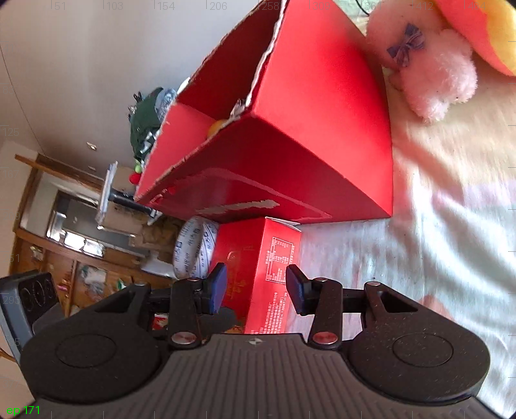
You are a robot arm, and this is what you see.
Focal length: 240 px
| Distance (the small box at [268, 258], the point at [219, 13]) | 0.694m |
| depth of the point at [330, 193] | 0.138m |
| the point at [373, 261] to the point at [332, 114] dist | 0.104m |
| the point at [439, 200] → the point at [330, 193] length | 0.077m |
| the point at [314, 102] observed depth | 0.106m |
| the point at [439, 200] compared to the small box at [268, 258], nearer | the point at [439, 200] |
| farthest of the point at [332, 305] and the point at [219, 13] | the point at [219, 13] |
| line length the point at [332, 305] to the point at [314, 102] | 0.090m |
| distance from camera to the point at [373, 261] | 0.153m |
